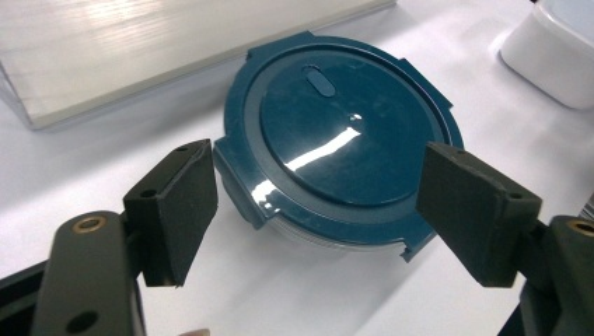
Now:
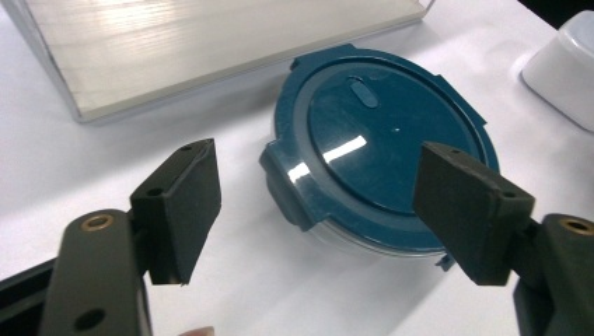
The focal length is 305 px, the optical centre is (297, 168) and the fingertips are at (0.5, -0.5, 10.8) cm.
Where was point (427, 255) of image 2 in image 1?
[388, 247]
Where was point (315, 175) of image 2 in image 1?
[266, 171]
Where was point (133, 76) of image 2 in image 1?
[88, 78]
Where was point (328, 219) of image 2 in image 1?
[279, 216]
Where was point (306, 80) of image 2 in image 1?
[259, 72]
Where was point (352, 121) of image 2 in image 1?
[307, 111]
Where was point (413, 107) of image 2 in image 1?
[374, 93]
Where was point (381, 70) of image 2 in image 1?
[340, 57]
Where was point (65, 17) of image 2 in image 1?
[14, 21]
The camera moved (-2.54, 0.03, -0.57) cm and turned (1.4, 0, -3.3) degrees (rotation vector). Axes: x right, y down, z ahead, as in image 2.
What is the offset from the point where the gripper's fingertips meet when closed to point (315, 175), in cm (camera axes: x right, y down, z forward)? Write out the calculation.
Match in image 1: (266, 171)
Lens distortion: small
With the camera's turn undone = (266, 171) rotated by (-1.4, 0, 3.3) degrees = (266, 177)
Disparity in x = 266 - 315 = -49 px
Pixels from centre = 266 - 297 = -31 px
Depth = (focal length · move right - pixels from centre · move ahead) / disparity = (305 · (-2.54) - (-31) · (-0.57)) / (-49) = (-774.7 - 17.67) / (-49) = -792.37 / (-49) = 16.2 cm
Right of the camera = (x - centre x) · depth / focal length = (315 - 297) · 16.2 / 305 = 1.0 cm
Down from the camera = (y - centre y) · depth / focal length = (175 - 168) · 16.2 / 305 = 0.4 cm
From the fingertips = (right, down, depth) - fingertips = (1.0, 0.4, 16.2) - (0.5, -0.5, 10.8) = (0.5, 0.9, 5.4) cm
Between the fingers? no
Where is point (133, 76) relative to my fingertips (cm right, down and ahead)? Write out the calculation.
Match in image 1: (88, 78)
Lens distortion: small
With the camera's turn undone = (88, 78) rotated by (-1.4, 0, 3.3) degrees = (95, 74)
Disparity in x = 95 - 133 = -38 px
Pixels from centre = 95 - 297 = -202 px
Depth = (focal length · move right - pixels from centre · move ahead) / disparity = (305 · (-2.54) - (-202) · (-0.57)) / (-38) = (-774.7 - 115.14) / (-38) = -889.84 / (-38) = 23.4 cm
Right of the camera = (x - centre x) · depth / focal length = (133 - 297) · 23.4 / 305 = -12.6 cm
Down from the camera = (y - centre y) · depth / focal length = (76 - 168) · 23.4 / 305 = -7.1 cm
From the fingertips = (right, down, depth) - fingertips = (-12.6, -7.1, 23.4) - (0.5, -0.5, 10.8) = (-13.1, -6.6, 12.6) cm
Between the fingers? no
